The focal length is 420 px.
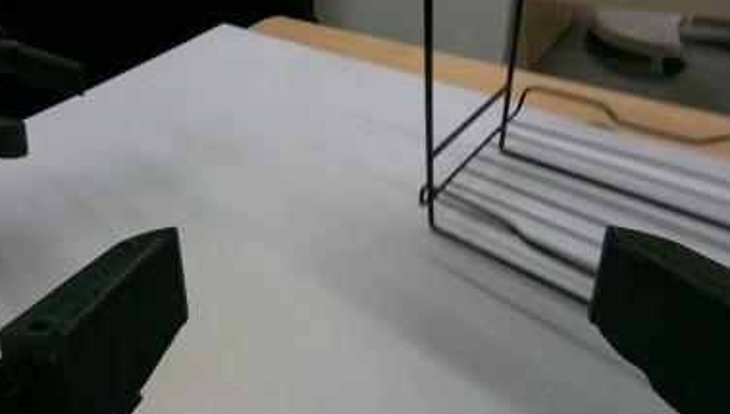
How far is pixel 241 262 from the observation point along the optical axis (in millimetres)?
301

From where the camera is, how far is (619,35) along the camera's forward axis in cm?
154.6

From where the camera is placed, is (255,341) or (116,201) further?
(116,201)

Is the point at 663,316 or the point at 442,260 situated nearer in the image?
the point at 663,316

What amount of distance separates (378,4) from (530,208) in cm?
155.5

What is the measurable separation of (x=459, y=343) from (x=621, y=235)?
0.17 meters

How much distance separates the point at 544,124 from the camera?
0.38 metres

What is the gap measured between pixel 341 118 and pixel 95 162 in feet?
0.84

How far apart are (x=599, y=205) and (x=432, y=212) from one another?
0.400 ft

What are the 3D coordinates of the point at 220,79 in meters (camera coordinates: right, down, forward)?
(-0.182, -0.160, 0.521)

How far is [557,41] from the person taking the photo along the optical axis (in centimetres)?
178.2

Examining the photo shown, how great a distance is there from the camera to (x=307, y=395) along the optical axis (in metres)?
0.23

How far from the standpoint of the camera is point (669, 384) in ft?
0.24

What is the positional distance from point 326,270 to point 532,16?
4.936ft

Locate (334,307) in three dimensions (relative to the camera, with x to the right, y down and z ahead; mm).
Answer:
(-20, 64, 268)

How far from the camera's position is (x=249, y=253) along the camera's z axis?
0.31 metres

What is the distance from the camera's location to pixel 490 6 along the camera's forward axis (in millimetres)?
1428

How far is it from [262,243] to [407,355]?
0.14 meters

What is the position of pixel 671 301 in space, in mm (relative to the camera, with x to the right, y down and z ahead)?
(52, 16, 73)

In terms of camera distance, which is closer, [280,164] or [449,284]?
[449,284]

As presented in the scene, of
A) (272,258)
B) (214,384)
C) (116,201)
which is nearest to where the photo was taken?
(214,384)

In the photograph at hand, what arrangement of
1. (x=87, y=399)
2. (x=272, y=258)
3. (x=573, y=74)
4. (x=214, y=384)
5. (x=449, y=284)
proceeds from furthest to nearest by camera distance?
(x=573, y=74) → (x=272, y=258) → (x=449, y=284) → (x=214, y=384) → (x=87, y=399)

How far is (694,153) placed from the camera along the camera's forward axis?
13.83 inches
